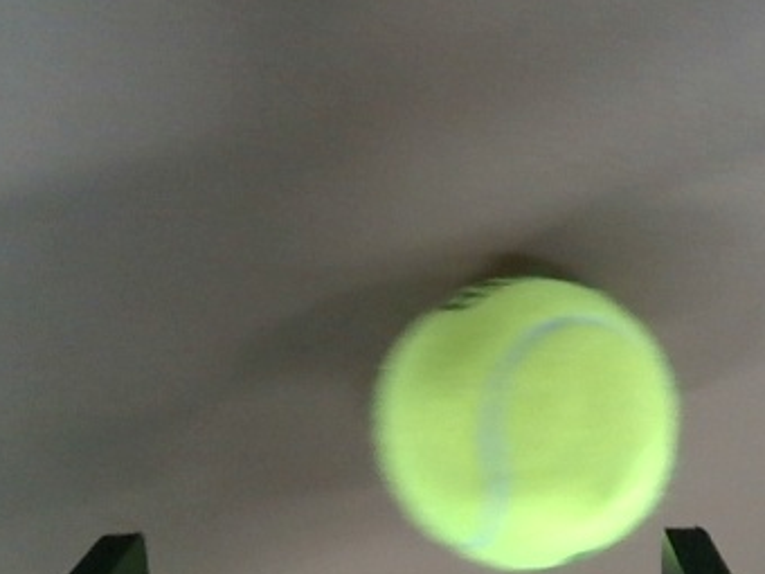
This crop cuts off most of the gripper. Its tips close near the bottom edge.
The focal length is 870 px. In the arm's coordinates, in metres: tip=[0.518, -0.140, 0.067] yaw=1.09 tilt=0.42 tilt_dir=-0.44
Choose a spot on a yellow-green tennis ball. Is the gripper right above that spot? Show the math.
Yellow-green tennis ball: at (527, 397)
Going straight down, the gripper lands at: (410, 424)
Error right in the image ≈ 0.025 m
Error up in the image ≈ 0.010 m
Image right, in the arm's axes = (cos(yaw), sin(yaw)) = (cos(1.09), sin(1.09)) = (0.462, 0.887)
Image up, in the arm's axes = (-sin(yaw), cos(yaw)) = (-0.887, 0.462)
Move = error right × image right + error up × image up = 0.025 × (0.462, 0.887) + 0.010 × (-0.887, 0.462) = (0.003, 0.027) m
Target = tip + move = (0.518, -0.140) + (0.003, 0.027) = (0.521, -0.113) m
Distance to move = √(0.003² + 0.027²) = 0.027 m
Lined up (within 0.02 m)? 0.027 ≥ 0.02, so no
